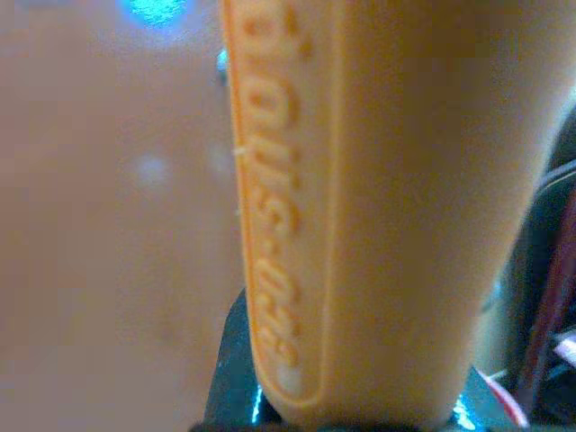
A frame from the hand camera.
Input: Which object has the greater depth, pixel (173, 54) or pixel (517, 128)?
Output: pixel (173, 54)
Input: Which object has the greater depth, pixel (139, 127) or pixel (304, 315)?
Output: pixel (139, 127)
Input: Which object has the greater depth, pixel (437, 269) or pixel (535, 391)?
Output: pixel (535, 391)
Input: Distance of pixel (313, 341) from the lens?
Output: 6.3 cm
